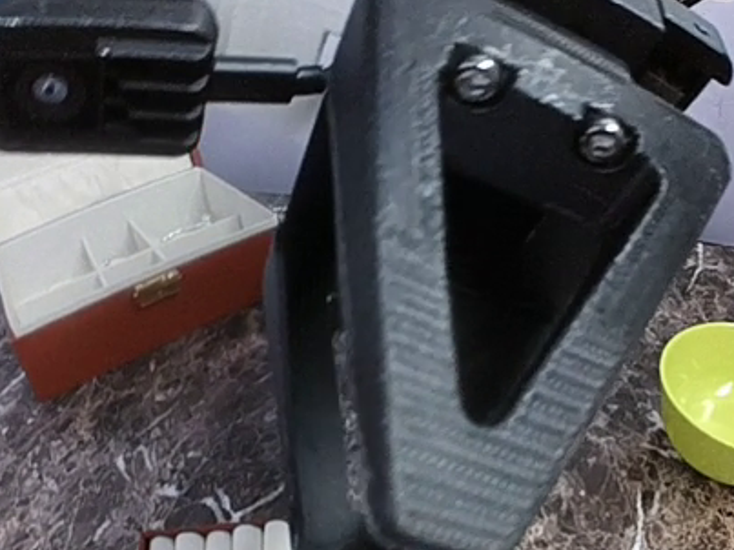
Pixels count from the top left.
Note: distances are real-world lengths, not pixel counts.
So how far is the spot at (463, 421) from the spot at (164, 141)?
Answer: About 0.078 m.
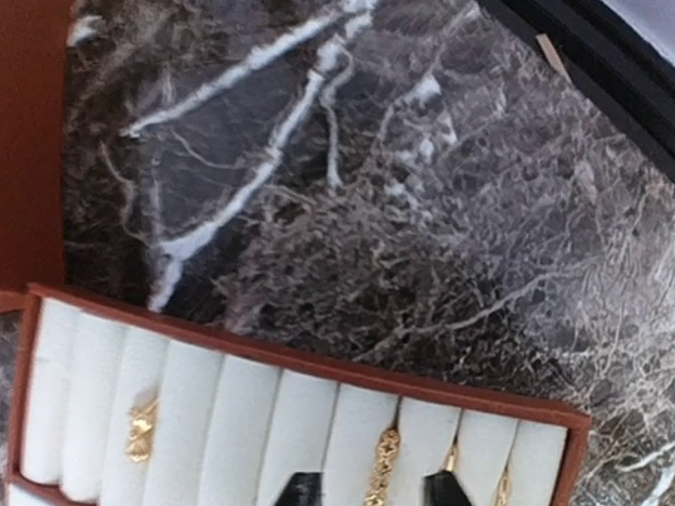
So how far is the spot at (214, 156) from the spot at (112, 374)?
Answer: About 0.072 m.
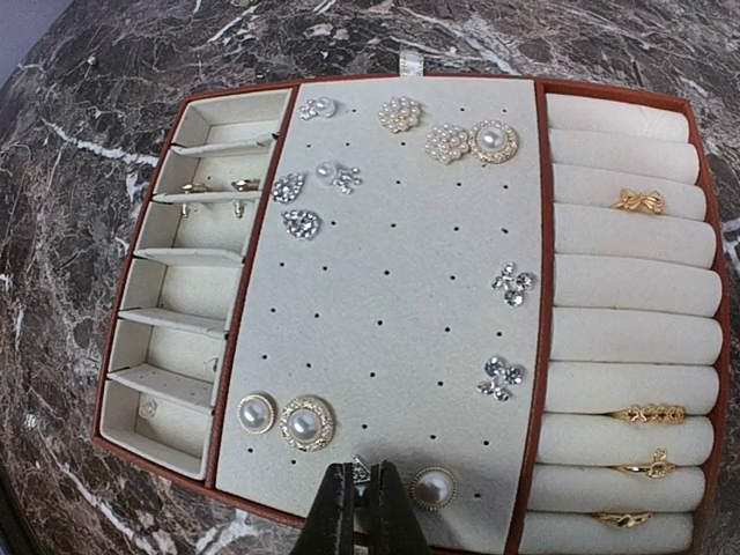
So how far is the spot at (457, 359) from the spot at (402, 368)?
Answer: About 0.015 m.
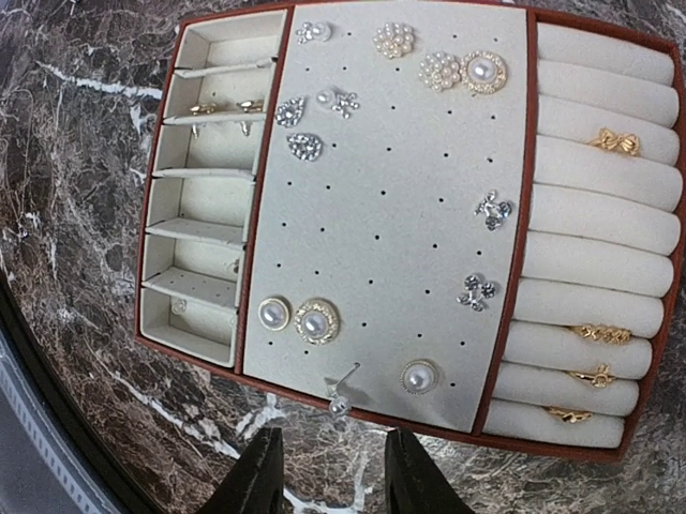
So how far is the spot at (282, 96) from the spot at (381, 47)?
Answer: About 0.040 m.
